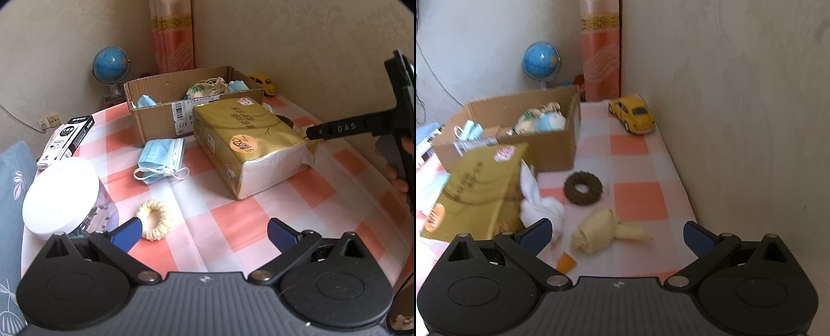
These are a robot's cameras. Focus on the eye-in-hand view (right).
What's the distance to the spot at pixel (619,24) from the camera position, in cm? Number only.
63.6
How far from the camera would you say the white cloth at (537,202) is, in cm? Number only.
17.7
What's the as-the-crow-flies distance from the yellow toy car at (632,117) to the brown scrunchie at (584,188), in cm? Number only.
14.8
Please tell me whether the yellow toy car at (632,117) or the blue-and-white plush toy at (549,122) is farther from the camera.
yellow toy car
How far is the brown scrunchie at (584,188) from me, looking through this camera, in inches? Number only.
9.0
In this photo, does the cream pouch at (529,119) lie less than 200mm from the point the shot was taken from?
No.
